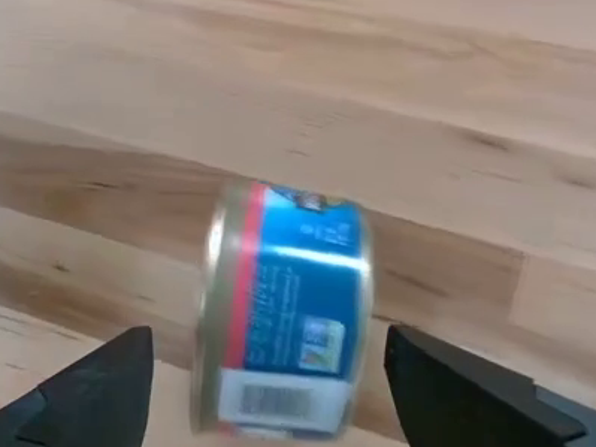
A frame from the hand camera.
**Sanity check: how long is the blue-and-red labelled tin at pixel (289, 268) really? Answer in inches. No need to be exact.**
3 in

